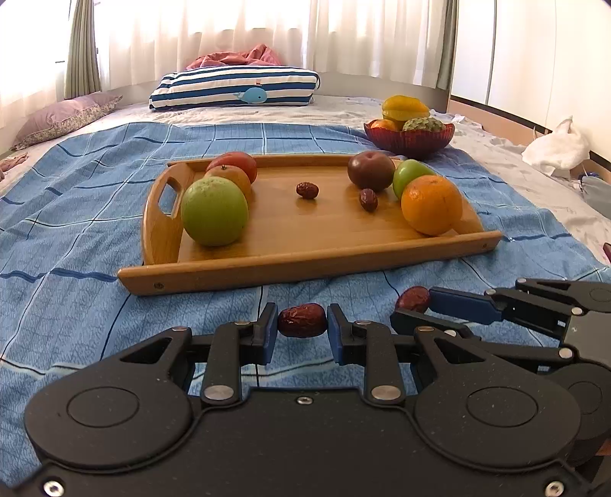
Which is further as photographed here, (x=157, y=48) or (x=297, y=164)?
(x=157, y=48)

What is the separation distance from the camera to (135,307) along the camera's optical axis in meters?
0.180

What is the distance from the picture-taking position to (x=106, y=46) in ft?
3.592

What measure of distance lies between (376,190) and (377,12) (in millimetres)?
1634

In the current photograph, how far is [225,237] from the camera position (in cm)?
23.7

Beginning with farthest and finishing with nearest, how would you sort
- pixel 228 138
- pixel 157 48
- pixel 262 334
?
pixel 157 48, pixel 228 138, pixel 262 334

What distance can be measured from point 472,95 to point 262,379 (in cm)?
167.8

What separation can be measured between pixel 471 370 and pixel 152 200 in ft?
0.902

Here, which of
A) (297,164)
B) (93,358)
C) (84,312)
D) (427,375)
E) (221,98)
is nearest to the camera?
(427,375)

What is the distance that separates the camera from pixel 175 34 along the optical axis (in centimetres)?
119.5

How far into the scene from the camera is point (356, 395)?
0.198 feet

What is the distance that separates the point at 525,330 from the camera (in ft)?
0.571

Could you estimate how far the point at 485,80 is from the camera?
107.1 cm

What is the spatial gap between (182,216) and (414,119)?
53.3 cm

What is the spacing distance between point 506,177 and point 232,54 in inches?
53.77

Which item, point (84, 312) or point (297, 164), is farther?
point (297, 164)

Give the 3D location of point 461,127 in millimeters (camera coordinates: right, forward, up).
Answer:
(684, 1034, 495)

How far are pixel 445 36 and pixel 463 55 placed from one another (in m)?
0.305

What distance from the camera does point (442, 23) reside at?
130.0cm

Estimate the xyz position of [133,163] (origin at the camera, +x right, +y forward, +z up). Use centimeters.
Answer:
(-30.6, 42.8, 13.9)

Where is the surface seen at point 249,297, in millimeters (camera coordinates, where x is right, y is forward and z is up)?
(-40, 200, -41)

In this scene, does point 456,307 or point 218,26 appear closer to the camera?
point 456,307

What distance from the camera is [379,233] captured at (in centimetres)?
28.5
